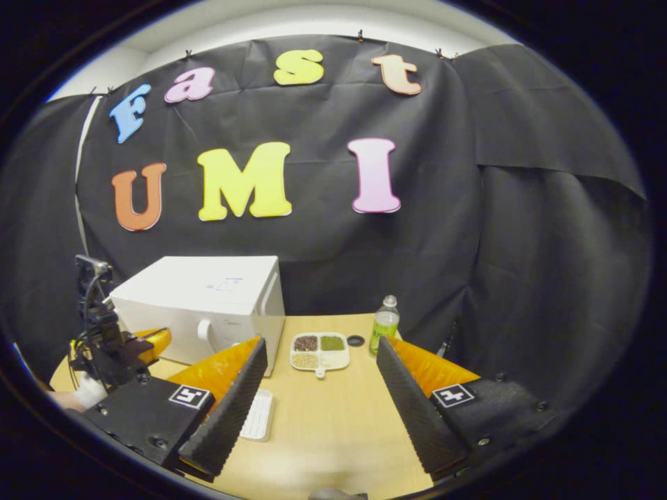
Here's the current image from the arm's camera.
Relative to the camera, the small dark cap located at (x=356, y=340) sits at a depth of 619 mm.
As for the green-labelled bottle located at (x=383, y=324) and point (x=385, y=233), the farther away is point (x=385, y=233).
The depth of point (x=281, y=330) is 646 mm.
